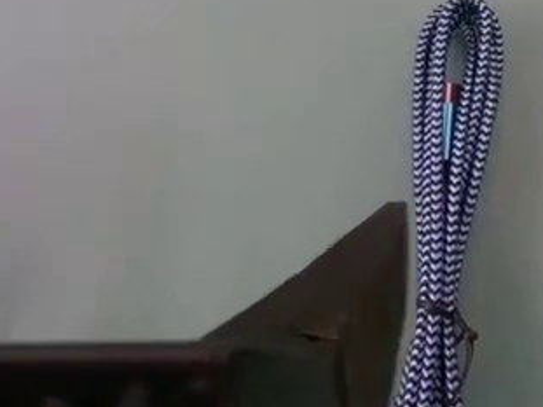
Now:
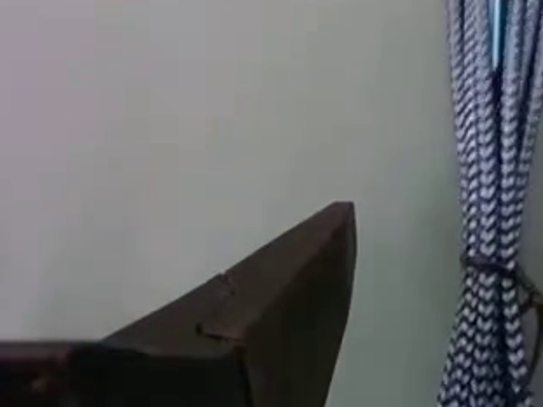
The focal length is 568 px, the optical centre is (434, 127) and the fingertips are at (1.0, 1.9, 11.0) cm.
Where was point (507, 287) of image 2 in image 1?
[447, 324]
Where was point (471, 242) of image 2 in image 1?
[423, 285]
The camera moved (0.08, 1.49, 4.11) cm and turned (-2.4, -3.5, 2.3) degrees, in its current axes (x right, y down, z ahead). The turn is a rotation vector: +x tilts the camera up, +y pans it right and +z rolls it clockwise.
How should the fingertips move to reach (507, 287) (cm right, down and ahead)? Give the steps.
Same point in image 1: (447, 324)
Lens distortion: small
Corrected for the turn = (447, 324) rotated by (2.4, 3.5, -2.3) degrees = (489, 297)
Parallax in x = 489 - 507 = -18 px
Pixels from centre = 489 - 434 = 55 px
Depth = (focal length × move right - pixels from centre × move ahead) / parallax = (568 × 0.08 - 55 × 4.11) / (-18) = (45.44 - 226.05) / (-18) = -180.61 / (-18) = 10.0 cm
Right of the camera = (x - centre x) × depth / focal length = (507 - 434) × 10.0 / 568 = 1.3 cm
Down from the camera = (y - centre y) × depth / focal length = (287 - 127) × 10.0 / 568 = 2.8 cm
Offset = (right, down, depth) - fingertips = (1.3, 2.8, 10.0) - (1.0, 1.9, 11.0) = (0.3, 0.9, -1.0) cm
Would closing now pinch that exact spot? yes
